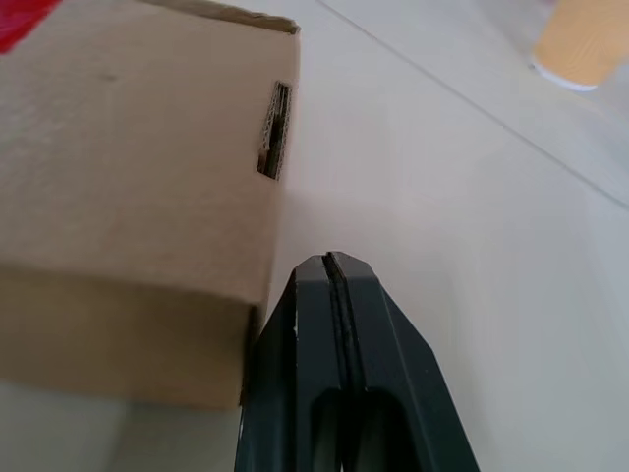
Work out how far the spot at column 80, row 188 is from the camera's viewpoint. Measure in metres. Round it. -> Roughly 0.07 m
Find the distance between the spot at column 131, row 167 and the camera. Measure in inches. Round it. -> Roughly 3 in
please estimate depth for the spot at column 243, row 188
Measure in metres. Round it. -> Roughly 0.07 m
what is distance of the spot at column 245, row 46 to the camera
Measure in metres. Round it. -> Roughly 0.11 m
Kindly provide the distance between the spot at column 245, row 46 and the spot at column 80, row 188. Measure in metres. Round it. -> Roughly 0.06 m
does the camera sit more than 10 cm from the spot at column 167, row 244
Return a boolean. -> False
